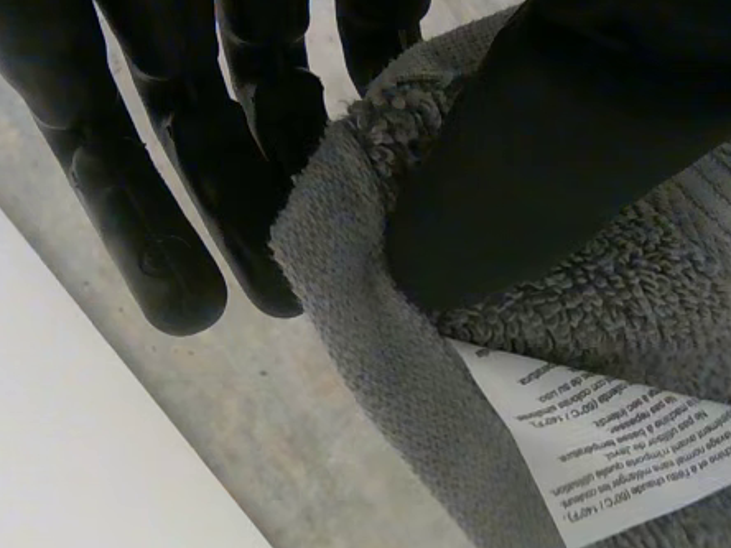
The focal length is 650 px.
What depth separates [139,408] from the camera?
2.329 ft

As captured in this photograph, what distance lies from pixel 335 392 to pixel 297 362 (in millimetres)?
55

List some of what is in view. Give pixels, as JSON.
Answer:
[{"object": "white printed care label", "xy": [619, 445]}]

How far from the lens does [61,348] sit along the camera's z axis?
681 millimetres

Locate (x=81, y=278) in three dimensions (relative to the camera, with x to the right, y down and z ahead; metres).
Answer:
(-0.342, 0.006, 0.773)

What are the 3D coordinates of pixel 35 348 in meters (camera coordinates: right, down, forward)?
(-0.335, 0.075, 0.646)

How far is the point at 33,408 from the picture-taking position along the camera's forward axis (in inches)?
22.86

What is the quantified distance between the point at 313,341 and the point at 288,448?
0.418ft

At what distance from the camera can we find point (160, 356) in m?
0.76

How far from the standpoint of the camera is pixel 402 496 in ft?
2.36

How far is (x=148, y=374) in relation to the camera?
75.7cm

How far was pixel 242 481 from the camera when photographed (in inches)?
29.03

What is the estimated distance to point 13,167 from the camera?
791 mm

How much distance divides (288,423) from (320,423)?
3.7cm

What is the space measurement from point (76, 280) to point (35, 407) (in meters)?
0.23

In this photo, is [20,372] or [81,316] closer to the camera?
[20,372]

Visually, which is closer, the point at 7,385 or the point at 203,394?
the point at 7,385
